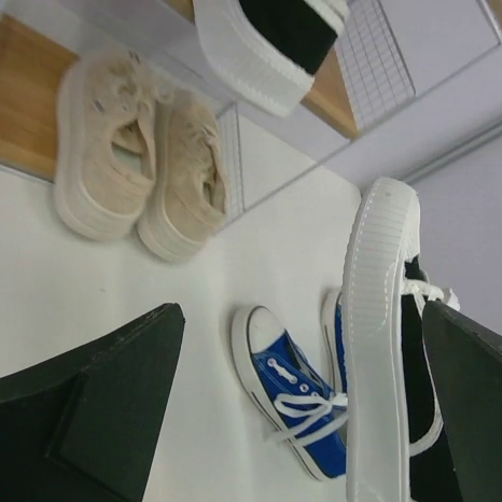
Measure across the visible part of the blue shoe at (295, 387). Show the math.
Physical size ≈ 8.1 cm
Opposite edges: (265, 415), (314, 371)
Size in pixels = √((314 − 265)² + (415 − 371)²) = 66 px
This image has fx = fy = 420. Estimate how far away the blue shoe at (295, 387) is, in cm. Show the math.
Depth = focal length × physical size / size in pixels = 420 × 8.1 / 66 = 51.5 cm
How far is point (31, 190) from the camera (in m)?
0.413
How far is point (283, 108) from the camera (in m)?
0.287
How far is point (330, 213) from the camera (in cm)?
87.7
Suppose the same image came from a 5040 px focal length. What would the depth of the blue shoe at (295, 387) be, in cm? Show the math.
Depth = focal length × physical size / size in pixels = 5040 × 8.1 / 66 = 618.5 cm
